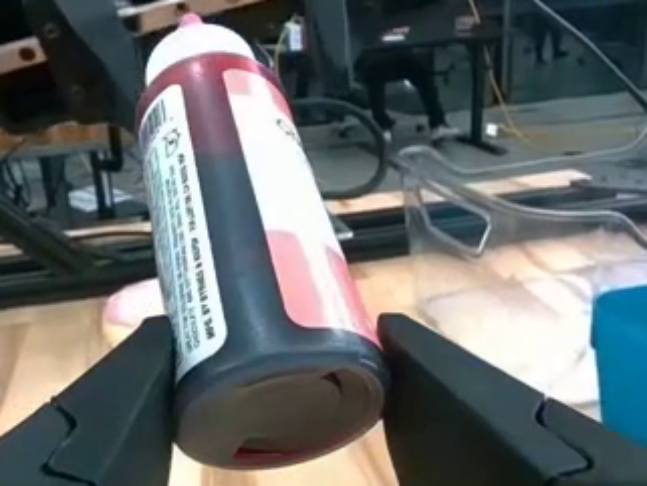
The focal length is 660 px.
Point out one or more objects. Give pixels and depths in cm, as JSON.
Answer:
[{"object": "pink-tipped plastic squeeze bottle", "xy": [242, 277], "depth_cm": 9.3}]

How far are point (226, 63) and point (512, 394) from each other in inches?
3.35

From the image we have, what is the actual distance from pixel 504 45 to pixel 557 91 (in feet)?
1.71

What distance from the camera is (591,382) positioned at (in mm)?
369

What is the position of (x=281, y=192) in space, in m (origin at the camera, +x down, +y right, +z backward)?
(-0.008, -0.007, -0.105)

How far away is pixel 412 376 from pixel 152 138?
0.07m

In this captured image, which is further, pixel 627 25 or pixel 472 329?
pixel 627 25

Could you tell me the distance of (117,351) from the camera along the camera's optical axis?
0.284 ft

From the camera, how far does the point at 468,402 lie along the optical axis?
7.8 cm

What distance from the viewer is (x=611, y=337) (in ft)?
0.97

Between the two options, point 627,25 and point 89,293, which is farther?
point 627,25

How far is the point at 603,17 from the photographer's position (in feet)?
15.98

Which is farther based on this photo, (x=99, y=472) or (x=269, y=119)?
(x=269, y=119)

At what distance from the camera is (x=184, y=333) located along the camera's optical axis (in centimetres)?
9.3

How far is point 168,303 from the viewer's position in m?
0.10

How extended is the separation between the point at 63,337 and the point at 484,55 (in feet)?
14.58

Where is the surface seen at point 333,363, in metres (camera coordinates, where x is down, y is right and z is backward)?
(0.016, 0.001, -0.087)

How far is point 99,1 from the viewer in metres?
0.21
